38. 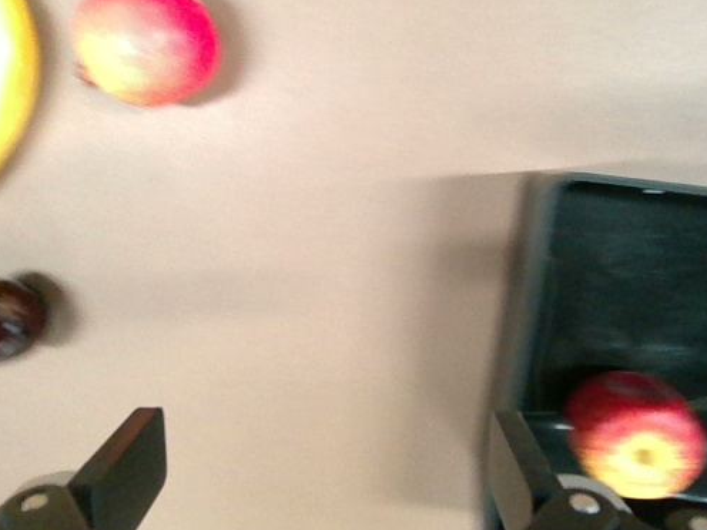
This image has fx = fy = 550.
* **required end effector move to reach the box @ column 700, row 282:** 23.4cm right, 1.0cm up, 20.1cm forward
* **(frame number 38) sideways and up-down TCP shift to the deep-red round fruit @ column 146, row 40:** 10.8cm left, 15.3cm up
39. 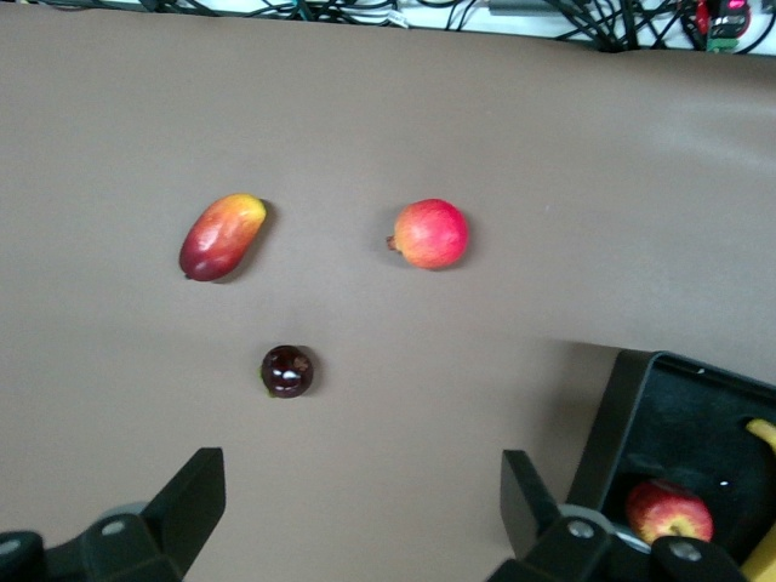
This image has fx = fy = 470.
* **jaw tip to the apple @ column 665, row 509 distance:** 43.7cm
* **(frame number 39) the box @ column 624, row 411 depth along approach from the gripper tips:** 27.7cm
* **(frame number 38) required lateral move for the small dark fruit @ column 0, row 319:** Left
